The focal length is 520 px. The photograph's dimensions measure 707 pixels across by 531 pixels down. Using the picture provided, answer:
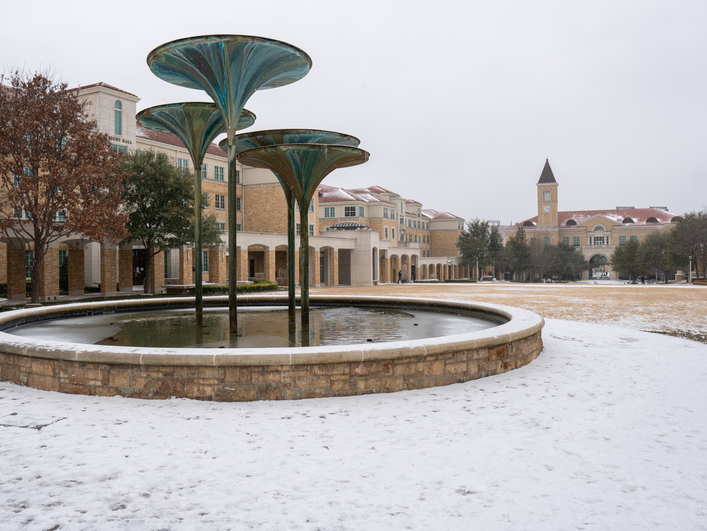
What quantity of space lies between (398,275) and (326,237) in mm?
17772

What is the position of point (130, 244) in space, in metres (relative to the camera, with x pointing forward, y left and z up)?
(30.40, 13.29, 1.24)

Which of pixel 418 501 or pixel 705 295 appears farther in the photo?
pixel 705 295

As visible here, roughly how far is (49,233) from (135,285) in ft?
64.9

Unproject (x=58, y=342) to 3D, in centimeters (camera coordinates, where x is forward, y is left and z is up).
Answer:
(710, 412, -108)

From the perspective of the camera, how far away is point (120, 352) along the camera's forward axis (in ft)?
21.3

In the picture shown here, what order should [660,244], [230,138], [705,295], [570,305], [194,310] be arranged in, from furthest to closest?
[660,244]
[705,295]
[570,305]
[194,310]
[230,138]

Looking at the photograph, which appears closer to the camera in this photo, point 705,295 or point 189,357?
point 189,357

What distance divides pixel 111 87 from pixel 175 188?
11.0 meters

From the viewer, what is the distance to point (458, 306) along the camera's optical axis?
584 inches

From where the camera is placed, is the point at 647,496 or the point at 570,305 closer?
the point at 647,496

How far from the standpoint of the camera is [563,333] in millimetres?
13023

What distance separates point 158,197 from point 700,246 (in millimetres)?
54941

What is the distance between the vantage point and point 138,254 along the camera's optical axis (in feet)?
136

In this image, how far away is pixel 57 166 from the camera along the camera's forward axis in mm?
18922

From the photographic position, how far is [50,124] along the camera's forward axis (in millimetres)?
19589

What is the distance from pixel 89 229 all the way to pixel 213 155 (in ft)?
93.4

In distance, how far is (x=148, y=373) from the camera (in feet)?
21.2

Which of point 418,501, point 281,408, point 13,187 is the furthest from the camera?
point 13,187

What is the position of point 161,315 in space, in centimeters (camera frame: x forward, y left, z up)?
(1395, 524, -136)

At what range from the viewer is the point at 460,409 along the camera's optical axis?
621cm

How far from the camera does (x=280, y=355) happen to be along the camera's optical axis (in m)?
6.34

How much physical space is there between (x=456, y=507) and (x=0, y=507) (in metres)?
3.33
